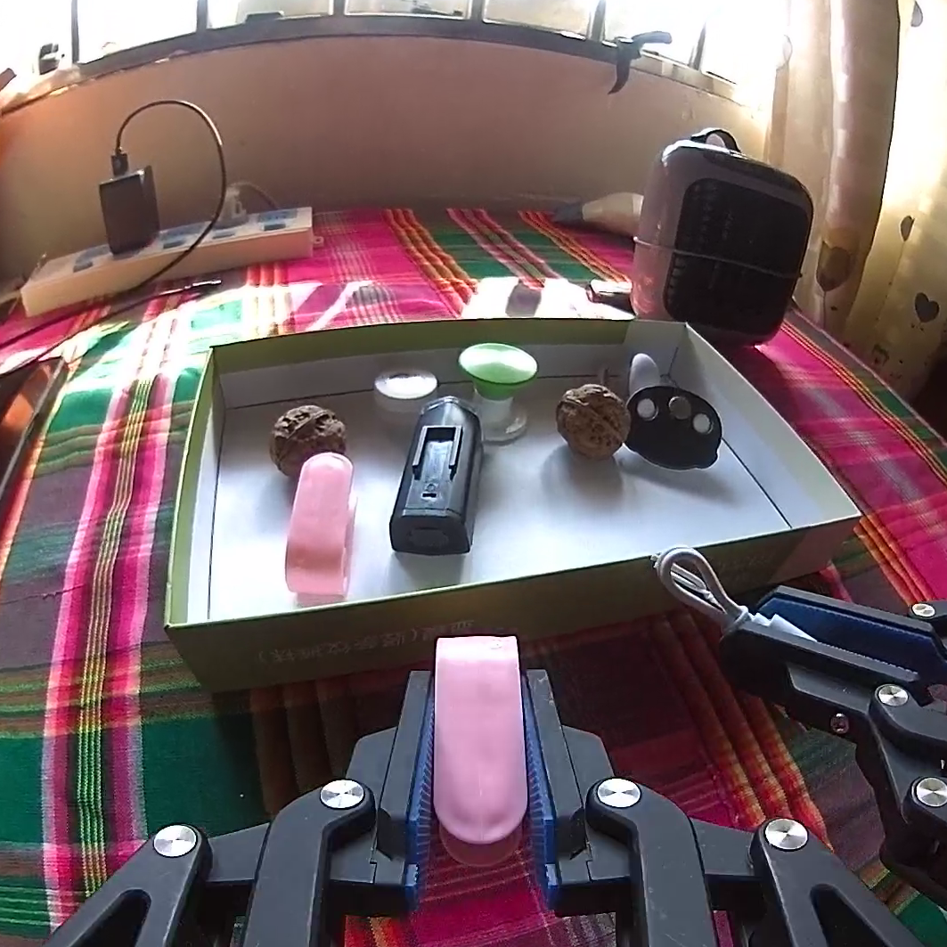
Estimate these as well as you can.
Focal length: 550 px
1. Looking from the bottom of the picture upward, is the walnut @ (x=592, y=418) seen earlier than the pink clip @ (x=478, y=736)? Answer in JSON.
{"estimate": "no"}
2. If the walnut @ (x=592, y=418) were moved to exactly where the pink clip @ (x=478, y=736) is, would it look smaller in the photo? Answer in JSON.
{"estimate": "no"}
